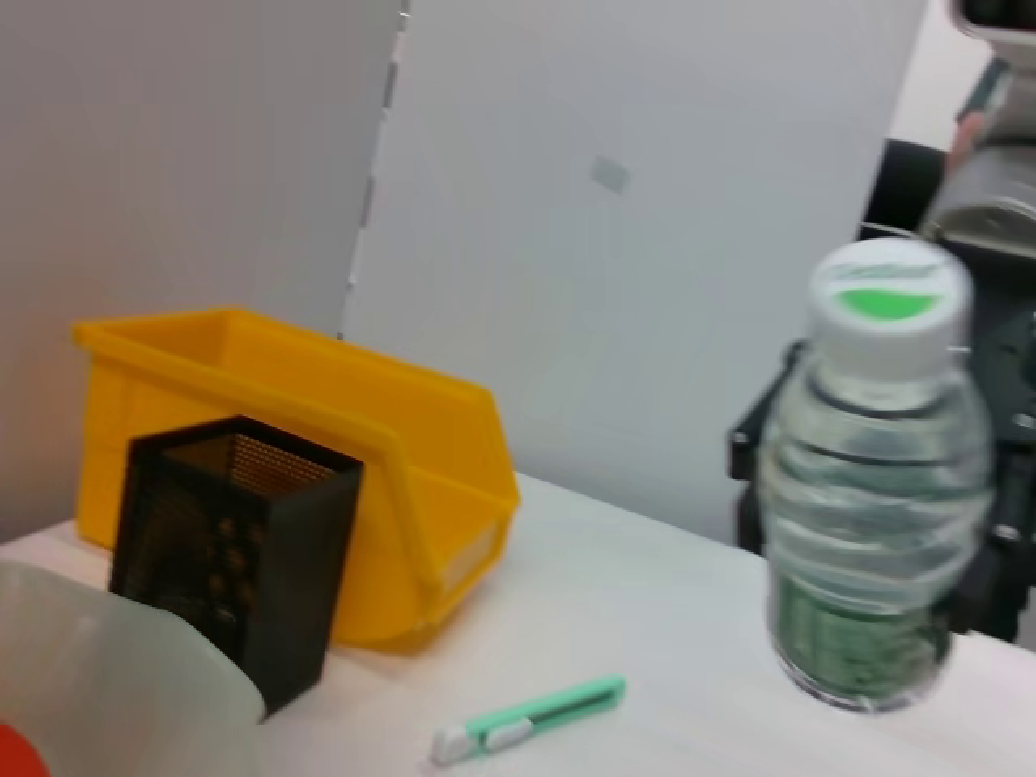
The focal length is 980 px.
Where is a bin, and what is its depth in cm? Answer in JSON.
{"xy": [437, 505], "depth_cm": 58.9}
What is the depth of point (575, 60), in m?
0.79
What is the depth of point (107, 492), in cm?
52.2
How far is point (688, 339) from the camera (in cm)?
82.4
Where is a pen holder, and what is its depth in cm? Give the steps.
Pixel: (235, 526)
Edges: (118, 537), (338, 581)
Size in the image = √((338 - 118)² + (581 - 537)²) = 224 px
Real size ≈ 9.4 cm
Depth = focal length · real size / size in the image = 980 · 9.4 / 224 = 41.1 cm
